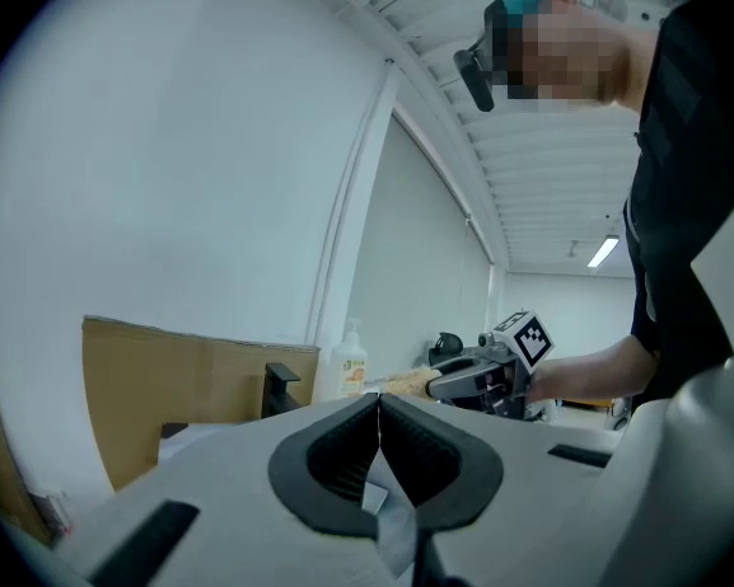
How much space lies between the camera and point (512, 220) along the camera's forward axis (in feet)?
8.605

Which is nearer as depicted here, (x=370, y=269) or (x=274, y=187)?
(x=274, y=187)

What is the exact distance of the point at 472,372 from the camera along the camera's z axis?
214 mm

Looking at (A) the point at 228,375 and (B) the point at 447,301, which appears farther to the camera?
(B) the point at 447,301

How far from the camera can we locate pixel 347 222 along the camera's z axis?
65.3cm

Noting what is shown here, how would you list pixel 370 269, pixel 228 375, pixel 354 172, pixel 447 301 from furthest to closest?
pixel 447 301 → pixel 370 269 → pixel 354 172 → pixel 228 375

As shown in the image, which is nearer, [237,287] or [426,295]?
[237,287]

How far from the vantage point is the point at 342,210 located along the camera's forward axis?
0.653 meters

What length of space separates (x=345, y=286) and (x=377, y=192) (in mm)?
724

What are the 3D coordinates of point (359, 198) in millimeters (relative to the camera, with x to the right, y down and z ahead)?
(-31, -358, 683)

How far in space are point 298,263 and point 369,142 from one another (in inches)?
24.32

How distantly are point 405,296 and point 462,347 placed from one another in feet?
2.502

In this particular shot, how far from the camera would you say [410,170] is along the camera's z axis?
1.326 meters

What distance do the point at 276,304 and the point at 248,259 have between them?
141 mm

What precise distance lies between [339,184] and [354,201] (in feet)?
0.273

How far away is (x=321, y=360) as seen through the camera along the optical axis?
1.834ft

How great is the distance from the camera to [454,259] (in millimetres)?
1968

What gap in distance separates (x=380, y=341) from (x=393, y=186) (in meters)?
1.008

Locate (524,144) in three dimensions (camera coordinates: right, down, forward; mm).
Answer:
(1567, -1541, 1298)

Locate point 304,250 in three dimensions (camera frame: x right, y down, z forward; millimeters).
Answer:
(-191, -131, 570)

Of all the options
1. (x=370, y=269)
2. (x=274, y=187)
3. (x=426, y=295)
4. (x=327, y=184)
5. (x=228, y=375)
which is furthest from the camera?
(x=426, y=295)

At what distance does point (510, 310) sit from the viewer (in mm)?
3598

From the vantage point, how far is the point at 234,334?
0.428 meters
